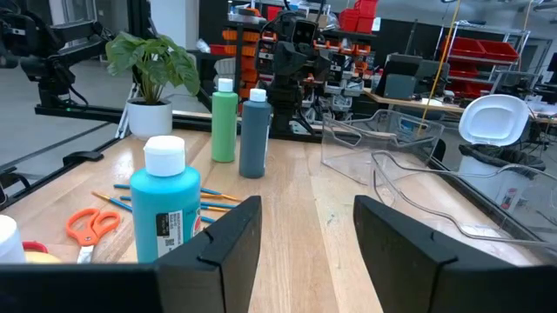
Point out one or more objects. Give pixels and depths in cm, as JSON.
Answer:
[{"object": "light blue bottle", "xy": [165, 209], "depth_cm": 19.5}]

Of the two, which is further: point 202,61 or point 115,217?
point 202,61

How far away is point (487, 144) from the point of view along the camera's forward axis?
6.469 feet

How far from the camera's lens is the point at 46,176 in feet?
1.491

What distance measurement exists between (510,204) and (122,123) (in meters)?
2.237

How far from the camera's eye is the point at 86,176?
464 millimetres

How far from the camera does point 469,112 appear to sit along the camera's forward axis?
194.9cm

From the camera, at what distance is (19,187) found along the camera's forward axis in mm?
426

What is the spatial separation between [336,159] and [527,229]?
0.327 meters

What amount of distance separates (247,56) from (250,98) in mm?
2428

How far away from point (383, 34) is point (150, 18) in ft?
15.317

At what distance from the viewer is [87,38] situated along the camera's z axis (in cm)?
84.5

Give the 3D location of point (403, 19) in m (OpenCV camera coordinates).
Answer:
(1.988, -2.235, 4.504)

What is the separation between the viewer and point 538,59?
438.0 cm

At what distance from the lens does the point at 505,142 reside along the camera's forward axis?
1.956m

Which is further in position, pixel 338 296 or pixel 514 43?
pixel 514 43

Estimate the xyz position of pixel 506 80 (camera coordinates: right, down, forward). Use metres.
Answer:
(2.810, -0.965, 3.462)

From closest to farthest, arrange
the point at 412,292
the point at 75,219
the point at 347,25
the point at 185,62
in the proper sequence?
1. the point at 412,292
2. the point at 75,219
3. the point at 185,62
4. the point at 347,25
